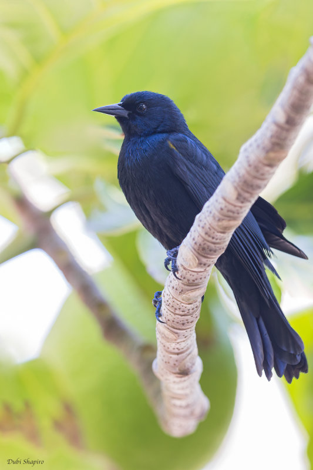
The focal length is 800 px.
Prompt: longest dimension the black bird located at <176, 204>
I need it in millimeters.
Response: around 195 mm

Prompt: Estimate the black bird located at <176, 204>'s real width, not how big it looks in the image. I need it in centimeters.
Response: around 6.5 cm

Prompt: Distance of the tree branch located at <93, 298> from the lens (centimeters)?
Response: around 49.4 cm

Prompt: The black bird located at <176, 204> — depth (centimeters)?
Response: around 47.8 cm

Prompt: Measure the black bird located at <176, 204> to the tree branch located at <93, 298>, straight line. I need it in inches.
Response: around 3.1 in

